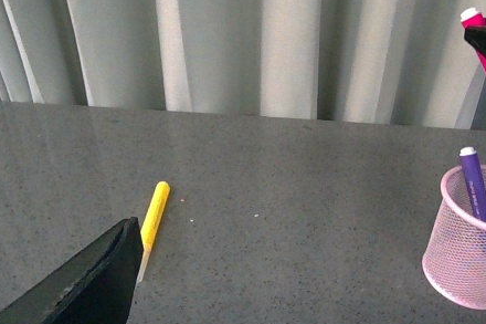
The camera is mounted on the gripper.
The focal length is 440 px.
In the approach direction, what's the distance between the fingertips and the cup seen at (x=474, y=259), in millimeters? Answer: Roughly 183mm
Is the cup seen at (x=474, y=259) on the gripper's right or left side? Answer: Right
